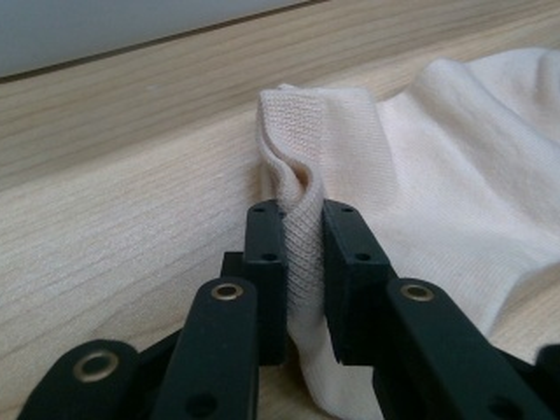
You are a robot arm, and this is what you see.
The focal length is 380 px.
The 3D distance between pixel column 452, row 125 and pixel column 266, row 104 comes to 68 millimeters.
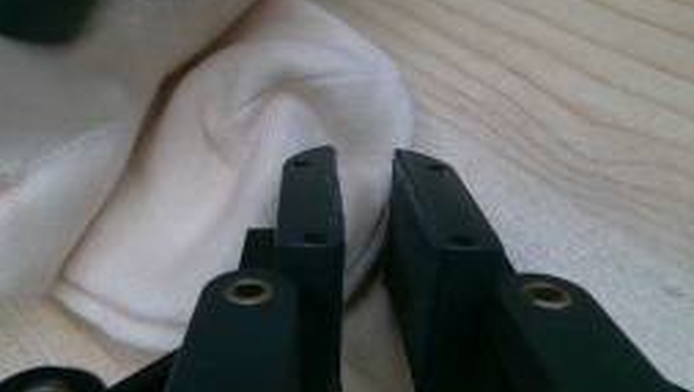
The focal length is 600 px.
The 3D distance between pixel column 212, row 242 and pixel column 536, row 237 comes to 59 millimeters.
